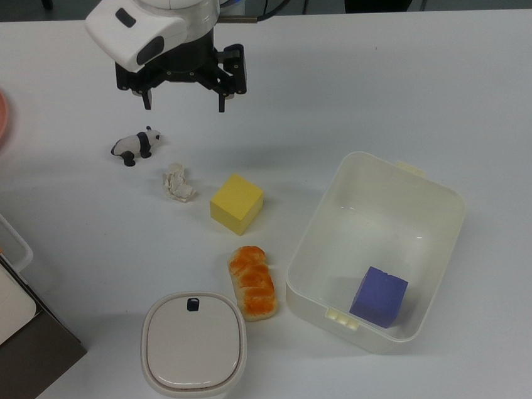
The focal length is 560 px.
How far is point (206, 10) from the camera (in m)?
0.515
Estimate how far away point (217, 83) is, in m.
0.654
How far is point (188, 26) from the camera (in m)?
0.518
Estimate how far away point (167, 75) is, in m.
0.625
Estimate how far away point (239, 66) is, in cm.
62.1
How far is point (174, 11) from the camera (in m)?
0.495
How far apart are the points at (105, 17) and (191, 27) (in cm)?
7.8
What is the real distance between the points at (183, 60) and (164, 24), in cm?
7.3
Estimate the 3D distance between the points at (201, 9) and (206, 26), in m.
0.028
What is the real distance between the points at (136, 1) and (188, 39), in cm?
5.9
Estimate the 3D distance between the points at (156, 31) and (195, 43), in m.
0.061
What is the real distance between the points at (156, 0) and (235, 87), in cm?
18.7
